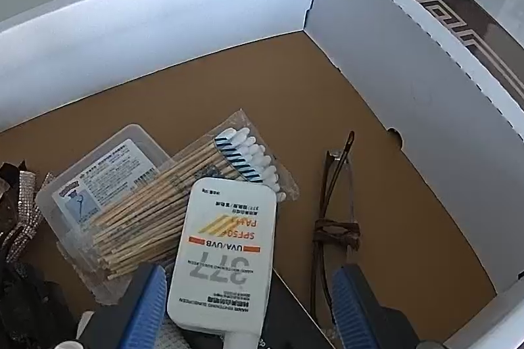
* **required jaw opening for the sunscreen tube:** 4.8 centimeters
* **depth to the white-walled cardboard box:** 23.3 centimeters
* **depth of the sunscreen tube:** 19.4 centimeters
